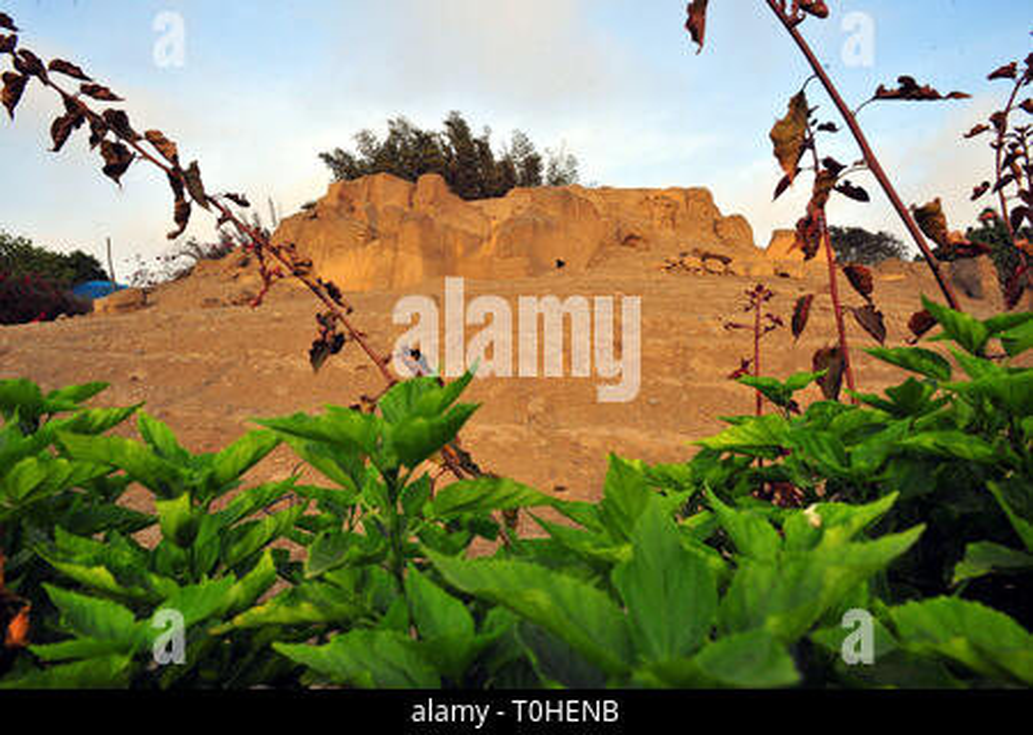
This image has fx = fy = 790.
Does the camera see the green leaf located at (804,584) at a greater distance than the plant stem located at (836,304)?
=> no
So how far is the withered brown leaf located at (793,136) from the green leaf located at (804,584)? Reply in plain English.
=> Roughly 35 centimetres.
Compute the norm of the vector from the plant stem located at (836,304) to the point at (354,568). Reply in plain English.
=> Roughly 42 centimetres.
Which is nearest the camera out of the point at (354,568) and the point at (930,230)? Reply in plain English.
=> I'd say the point at (354,568).
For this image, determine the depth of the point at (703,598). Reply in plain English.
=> About 35 centimetres.
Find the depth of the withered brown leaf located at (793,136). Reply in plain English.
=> It's about 56 centimetres away.
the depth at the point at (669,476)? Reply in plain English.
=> Somewhere near 49 centimetres.
